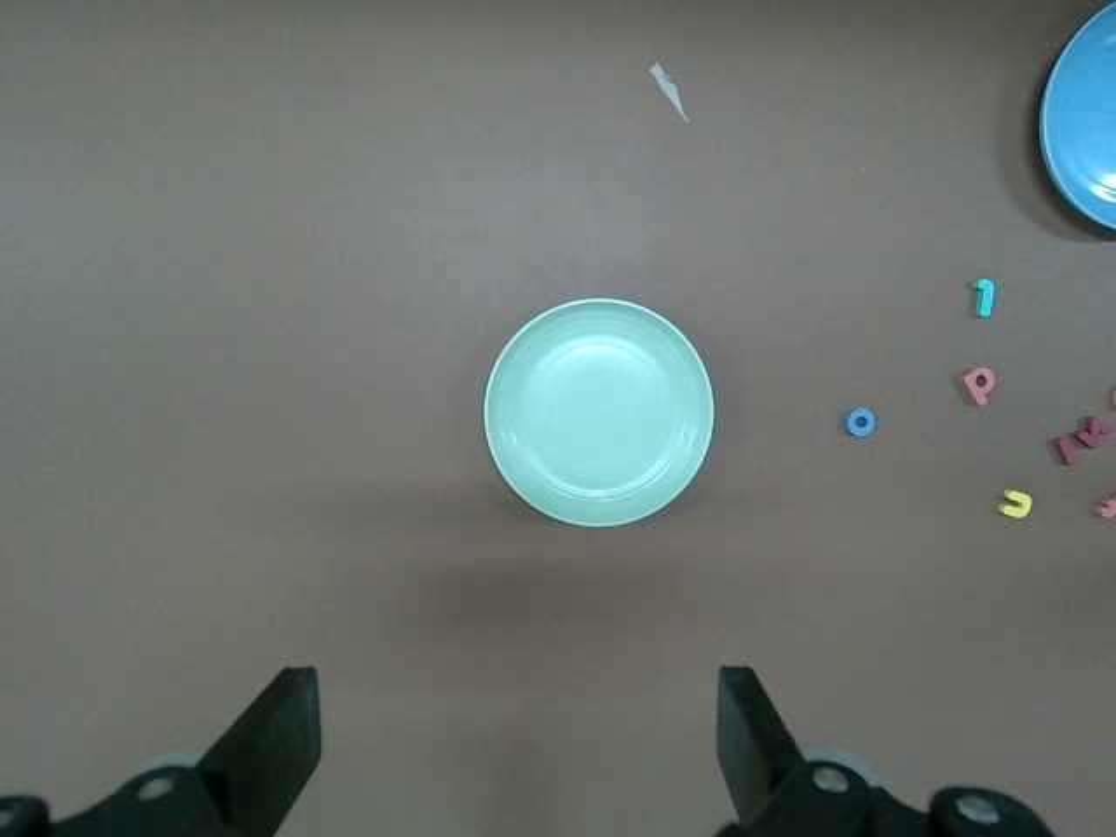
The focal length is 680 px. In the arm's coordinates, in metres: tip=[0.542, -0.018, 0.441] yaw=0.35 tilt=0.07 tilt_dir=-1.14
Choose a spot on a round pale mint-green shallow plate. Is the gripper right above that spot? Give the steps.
Round pale mint-green shallow plate: pixel (598, 400)
Spot straight below the gripper: (549, 419)
Gap right in the image ~ 0.044 m
Gap up in the image ~ 0.017 m
Image right, in the arm's axes = (cos(yaw), sin(yaw)) = (cos(0.35), sin(0.35)) = (0.939, 0.343)
Image up, in the arm's axes = (-sin(yaw), cos(yaw)) = (-0.343, 0.939)
Move = gap right * image right + gap up * image up = 0.044 * (0.939, 0.343) + 0.017 * (-0.343, 0.939) = (0.035, 0.031) m
Target = tip + move = (0.542, -0.018) + (0.035, 0.031) = (0.577, 0.013) m
Length of the move = sqrt(0.035**2 + 0.031**2) = 0.047 m
Lined up (within 0.02 m)? 0.047 >= 0.02, so no
